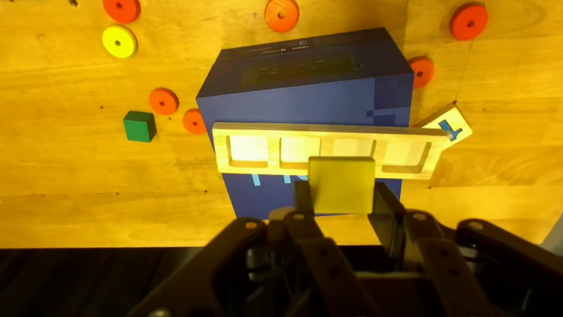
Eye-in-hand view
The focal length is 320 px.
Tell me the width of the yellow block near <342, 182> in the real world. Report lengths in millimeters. About 33mm, judging by the image.
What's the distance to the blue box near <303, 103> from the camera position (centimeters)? It's 29.0cm away.
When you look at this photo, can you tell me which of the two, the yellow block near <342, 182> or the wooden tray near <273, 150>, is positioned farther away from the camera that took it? It's the wooden tray.
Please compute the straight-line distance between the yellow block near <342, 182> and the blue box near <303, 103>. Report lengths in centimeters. The distance is about 14.3cm.
